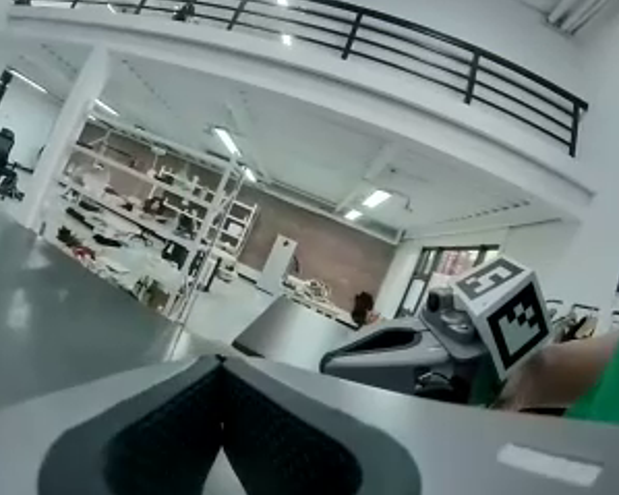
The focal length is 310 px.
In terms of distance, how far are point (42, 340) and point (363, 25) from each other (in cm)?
390.3

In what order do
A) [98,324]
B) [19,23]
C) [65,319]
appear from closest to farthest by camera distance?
1. [65,319]
2. [98,324]
3. [19,23]

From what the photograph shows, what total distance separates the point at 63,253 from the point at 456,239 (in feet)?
19.83

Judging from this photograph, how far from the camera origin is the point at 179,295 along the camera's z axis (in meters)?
3.00

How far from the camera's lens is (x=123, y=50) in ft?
8.68

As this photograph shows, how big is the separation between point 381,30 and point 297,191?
13.870ft

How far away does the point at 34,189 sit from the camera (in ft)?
8.60

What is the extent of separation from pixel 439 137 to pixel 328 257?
4.47 m

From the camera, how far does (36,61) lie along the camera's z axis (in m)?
3.94

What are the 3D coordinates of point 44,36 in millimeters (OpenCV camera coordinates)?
(-3419, -2853, 2621)

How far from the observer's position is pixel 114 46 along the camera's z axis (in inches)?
103.92

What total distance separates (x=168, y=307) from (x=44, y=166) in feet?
7.23

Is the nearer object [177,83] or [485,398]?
[485,398]

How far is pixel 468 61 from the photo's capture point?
2889mm

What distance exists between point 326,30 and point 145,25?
1.97 meters

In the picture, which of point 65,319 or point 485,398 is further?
point 65,319

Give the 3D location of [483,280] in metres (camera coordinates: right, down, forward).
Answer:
(0.160, 0.032, 0.288)

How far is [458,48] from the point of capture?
292.3 cm

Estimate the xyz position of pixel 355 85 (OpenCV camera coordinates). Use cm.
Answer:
(46.6, -143.6, 266.9)

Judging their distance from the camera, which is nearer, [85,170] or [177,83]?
[85,170]

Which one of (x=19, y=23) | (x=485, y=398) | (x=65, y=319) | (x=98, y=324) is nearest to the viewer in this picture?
(x=485, y=398)

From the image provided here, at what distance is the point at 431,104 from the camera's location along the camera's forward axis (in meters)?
2.66

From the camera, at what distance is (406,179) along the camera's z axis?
4606 mm
